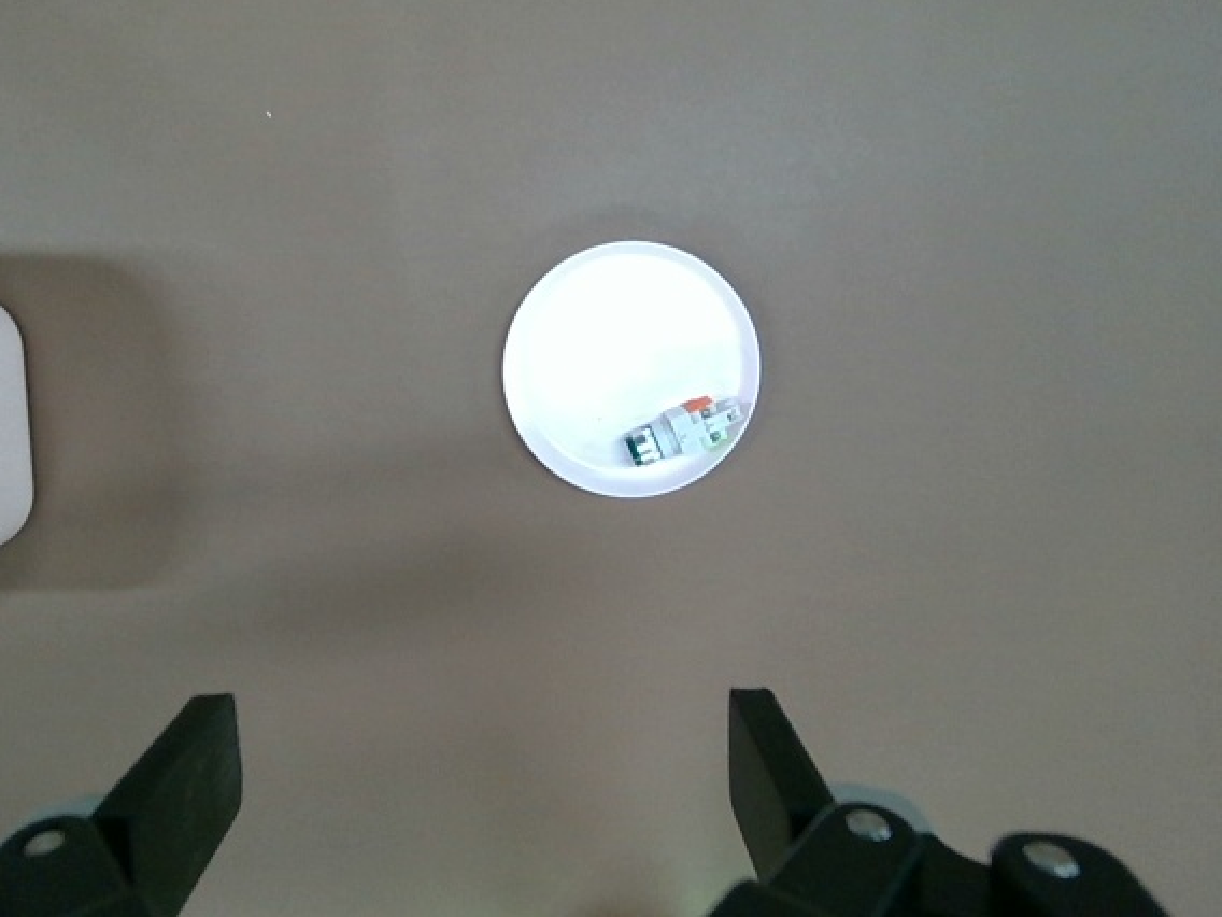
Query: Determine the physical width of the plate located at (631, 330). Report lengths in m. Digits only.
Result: 0.185
